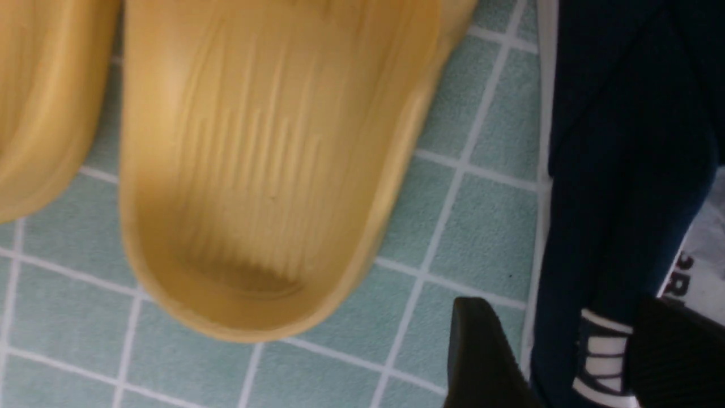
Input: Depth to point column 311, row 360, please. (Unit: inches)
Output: Roughly 7 inches
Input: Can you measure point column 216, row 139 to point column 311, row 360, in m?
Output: Roughly 0.09 metres
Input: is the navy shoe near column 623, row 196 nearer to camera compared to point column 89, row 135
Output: Yes
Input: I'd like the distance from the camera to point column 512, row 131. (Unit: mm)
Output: Roughly 162 millimetres
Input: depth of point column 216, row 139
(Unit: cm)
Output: Roughly 16 centimetres
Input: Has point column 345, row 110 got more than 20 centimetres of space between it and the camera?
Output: No
